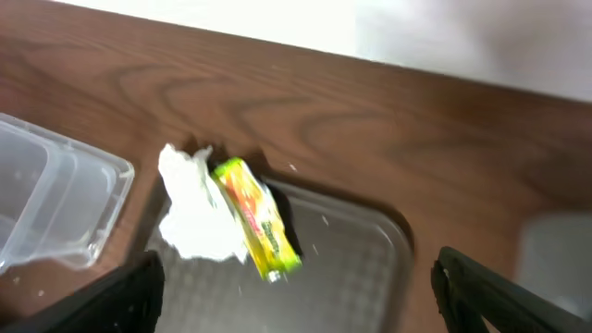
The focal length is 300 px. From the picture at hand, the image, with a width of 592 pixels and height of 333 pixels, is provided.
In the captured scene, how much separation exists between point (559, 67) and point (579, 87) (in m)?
0.04

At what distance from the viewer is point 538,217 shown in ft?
0.96

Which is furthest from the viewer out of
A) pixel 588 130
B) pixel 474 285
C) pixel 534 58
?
pixel 588 130

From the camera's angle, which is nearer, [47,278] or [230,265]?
[230,265]

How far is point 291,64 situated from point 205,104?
123 millimetres

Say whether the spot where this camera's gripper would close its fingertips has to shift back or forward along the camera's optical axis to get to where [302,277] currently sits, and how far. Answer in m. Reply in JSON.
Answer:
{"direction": "forward", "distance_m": 0.222}

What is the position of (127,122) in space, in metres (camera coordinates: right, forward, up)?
(-0.225, 0.405, 0.058)

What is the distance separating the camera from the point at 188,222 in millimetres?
329

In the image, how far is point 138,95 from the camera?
412 millimetres

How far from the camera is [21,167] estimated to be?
16.43 inches

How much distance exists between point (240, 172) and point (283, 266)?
0.11m

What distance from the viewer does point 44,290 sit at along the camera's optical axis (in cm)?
36.9

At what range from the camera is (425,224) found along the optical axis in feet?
1.02

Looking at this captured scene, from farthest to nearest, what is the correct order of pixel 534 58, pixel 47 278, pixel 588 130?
pixel 47 278
pixel 588 130
pixel 534 58

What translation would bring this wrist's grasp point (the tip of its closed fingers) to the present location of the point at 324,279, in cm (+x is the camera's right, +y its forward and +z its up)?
(3.2, 21.8, -8.5)

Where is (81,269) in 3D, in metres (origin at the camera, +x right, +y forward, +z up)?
(-0.261, 0.366, -0.129)

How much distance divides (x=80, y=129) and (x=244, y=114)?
242 millimetres

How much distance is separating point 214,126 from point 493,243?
0.34 metres

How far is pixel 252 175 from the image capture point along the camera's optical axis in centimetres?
33.5

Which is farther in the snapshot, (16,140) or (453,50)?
(16,140)

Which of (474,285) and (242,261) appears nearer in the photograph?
(474,285)

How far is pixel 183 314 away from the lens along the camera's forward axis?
1.083 ft

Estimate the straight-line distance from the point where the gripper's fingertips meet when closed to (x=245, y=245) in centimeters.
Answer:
24.1

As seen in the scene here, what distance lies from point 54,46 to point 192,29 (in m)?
0.23

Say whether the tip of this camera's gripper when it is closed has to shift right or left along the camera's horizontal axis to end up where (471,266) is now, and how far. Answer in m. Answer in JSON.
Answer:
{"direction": "right", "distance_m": 0.048}

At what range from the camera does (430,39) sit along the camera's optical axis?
11.62 inches

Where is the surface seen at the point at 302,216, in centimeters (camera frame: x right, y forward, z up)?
(1.0, 33.0, -5.7)
